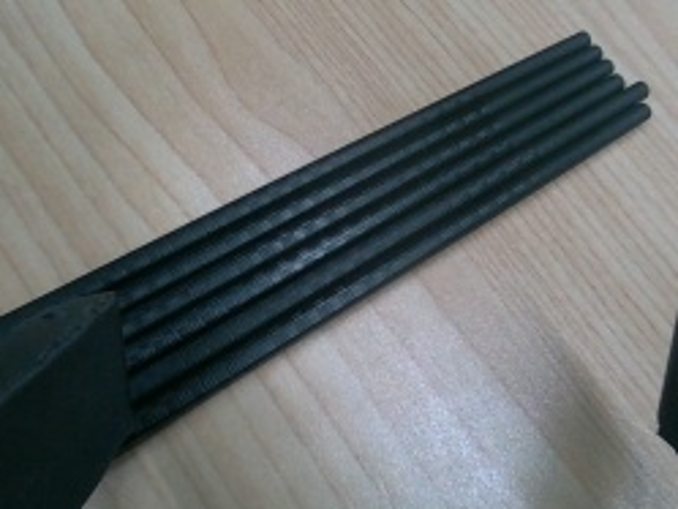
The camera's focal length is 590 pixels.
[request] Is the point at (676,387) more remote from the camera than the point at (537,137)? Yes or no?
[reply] No.
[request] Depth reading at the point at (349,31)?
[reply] 14.6 centimeters.
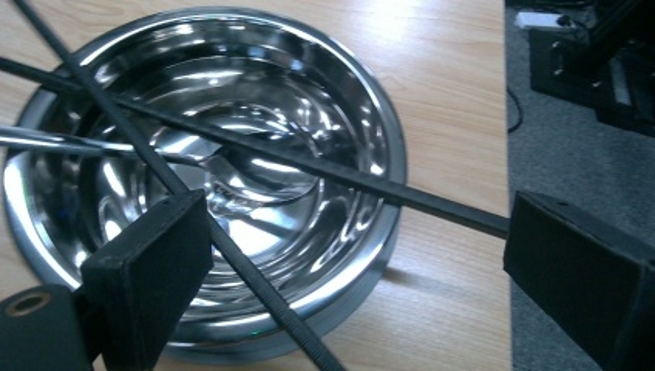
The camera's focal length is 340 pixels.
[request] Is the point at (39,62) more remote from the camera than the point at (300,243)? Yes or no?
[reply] Yes.
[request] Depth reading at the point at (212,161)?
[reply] 15.3 centimeters.
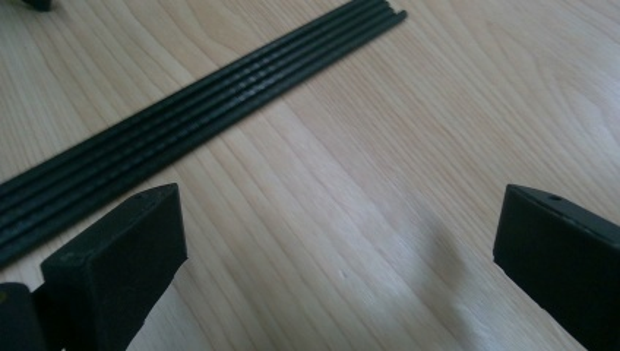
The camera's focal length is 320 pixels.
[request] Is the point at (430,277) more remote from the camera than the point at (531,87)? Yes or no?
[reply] No.
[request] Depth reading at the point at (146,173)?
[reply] 11.9 centimeters.
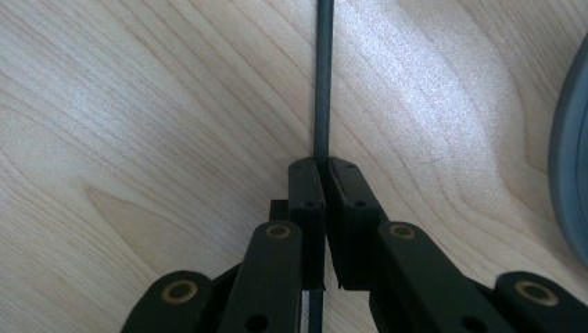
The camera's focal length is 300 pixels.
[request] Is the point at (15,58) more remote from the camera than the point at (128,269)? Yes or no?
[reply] No.
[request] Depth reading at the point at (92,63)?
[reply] 9.8 centimeters.
